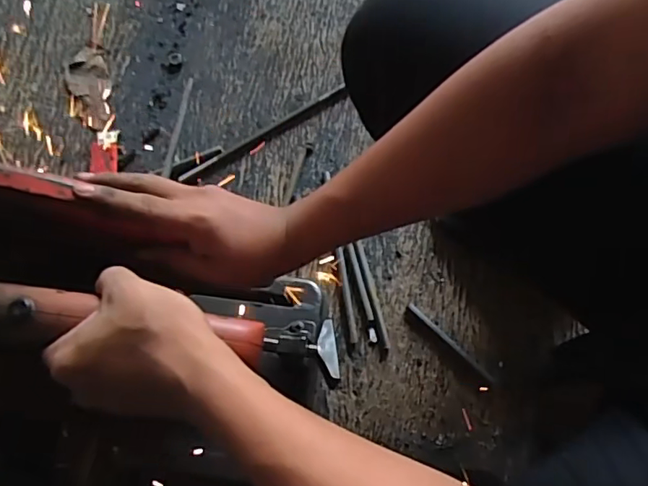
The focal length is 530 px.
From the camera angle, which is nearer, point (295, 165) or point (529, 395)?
point (529, 395)

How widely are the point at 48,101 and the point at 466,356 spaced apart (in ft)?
2.415

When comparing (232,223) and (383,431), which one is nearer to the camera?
(232,223)

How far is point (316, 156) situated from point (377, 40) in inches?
16.42

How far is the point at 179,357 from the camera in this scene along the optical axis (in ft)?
0.952

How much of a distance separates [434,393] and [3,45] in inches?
33.67

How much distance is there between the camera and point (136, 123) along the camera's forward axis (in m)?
0.848

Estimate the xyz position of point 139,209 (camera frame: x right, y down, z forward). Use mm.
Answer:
(-123, -22, 368)

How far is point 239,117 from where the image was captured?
832 millimetres

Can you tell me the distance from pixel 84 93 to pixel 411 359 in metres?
0.641

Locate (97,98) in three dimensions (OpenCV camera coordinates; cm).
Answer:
(-34.6, -21.9, 86.3)

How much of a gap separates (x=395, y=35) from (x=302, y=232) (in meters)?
0.156

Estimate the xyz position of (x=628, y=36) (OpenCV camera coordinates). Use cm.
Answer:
(14.5, -9.8, 25.1)

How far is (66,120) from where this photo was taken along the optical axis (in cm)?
85.7

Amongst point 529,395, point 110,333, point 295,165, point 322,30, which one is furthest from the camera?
point 322,30

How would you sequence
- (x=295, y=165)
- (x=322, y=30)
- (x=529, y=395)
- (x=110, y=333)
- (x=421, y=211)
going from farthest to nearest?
(x=322, y=30), (x=295, y=165), (x=529, y=395), (x=421, y=211), (x=110, y=333)

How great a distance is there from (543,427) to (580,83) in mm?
528

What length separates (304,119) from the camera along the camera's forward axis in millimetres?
818

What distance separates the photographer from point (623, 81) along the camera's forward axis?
261 millimetres

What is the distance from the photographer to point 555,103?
28.1 cm

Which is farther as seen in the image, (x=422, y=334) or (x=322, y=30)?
(x=322, y=30)

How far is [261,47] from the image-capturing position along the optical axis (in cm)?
86.2

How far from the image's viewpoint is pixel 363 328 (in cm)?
71.7
